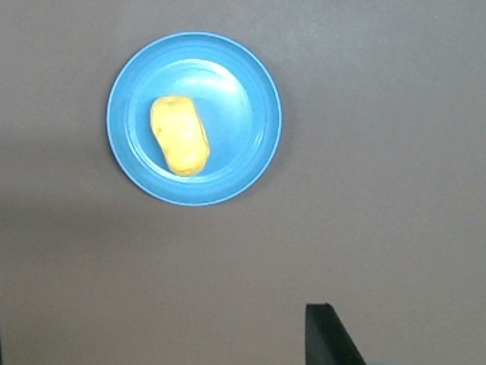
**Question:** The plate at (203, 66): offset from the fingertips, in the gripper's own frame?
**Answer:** right 0.033 meters, up 0.077 meters, forward 0.439 meters

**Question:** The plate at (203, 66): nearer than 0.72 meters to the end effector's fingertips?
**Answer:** yes

